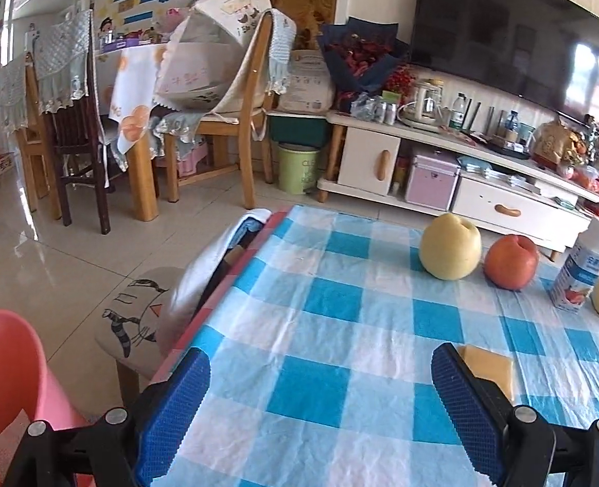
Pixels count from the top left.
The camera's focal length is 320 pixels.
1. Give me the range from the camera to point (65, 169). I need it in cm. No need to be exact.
About 118 cm
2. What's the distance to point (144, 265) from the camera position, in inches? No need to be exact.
About 42 in
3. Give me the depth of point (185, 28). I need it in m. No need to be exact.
About 0.93 m
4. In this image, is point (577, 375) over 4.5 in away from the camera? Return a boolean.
True
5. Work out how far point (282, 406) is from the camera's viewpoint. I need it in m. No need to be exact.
About 0.21 m
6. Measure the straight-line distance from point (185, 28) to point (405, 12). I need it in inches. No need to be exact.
About 41 in
